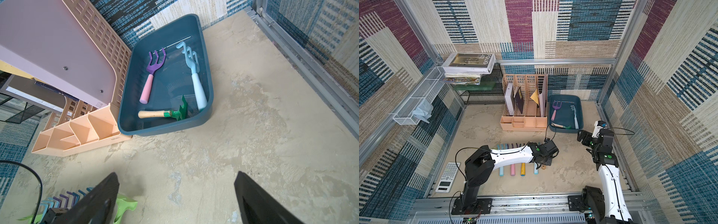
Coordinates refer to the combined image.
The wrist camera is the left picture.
Q: How far does the hand have to reach forward to get level with the pink handle at (150, 77), in mm? No need to be exact. Tell me briefly.
A: Approximately 373 mm.
Q: You're trying to reach the pink handle at (150, 77). Move left or right? Tell me briefly.
A: I'm going with left.
Q: gripper pushed 100 mm where it points... still short of the wooden handle at (161, 114)?
A: yes
Q: how far do I still have to push forward to be even with the light green rake at (124, 205)
(in mm) No need to be exact. Tell me briefly.
A: 88 mm or so.
Q: Aligning with the light green rake at (124, 205). Lateral correction? Vertical correction, in mm? No need to be exact. Tell me briefly.
A: Move 111 mm to the left and 191 mm down.
